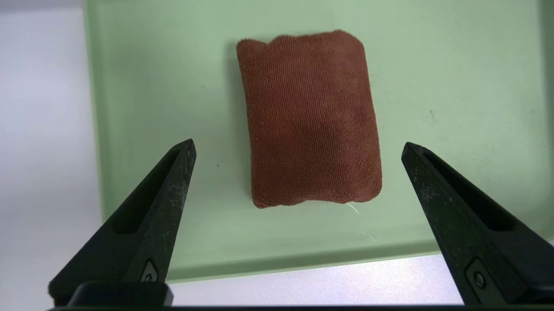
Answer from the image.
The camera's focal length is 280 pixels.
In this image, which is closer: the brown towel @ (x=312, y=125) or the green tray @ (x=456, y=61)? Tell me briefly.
I'd say the brown towel.
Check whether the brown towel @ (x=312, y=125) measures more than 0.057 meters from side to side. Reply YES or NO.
YES.
